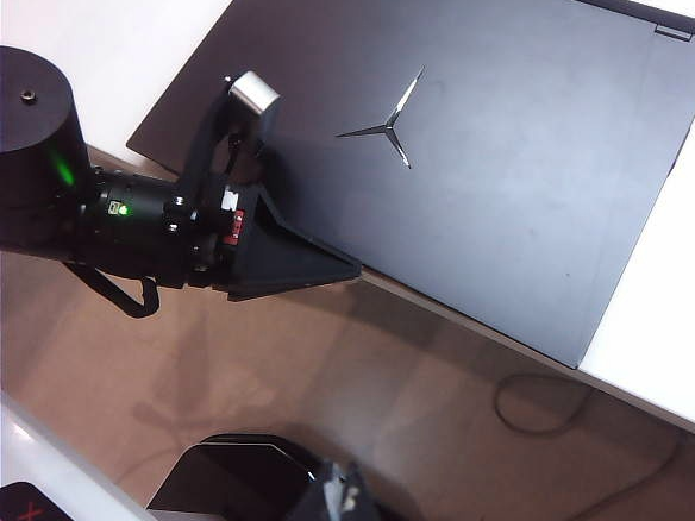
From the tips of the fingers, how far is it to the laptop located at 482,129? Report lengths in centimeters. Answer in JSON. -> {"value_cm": 31.3}
